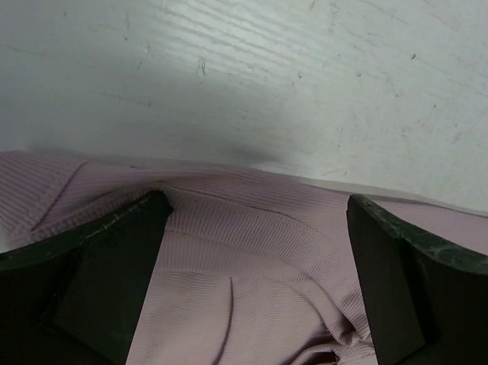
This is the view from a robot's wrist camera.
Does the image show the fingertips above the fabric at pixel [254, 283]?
Yes.
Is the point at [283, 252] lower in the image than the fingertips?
Yes.
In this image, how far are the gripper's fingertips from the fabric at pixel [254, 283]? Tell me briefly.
Something like 2.6 inches.
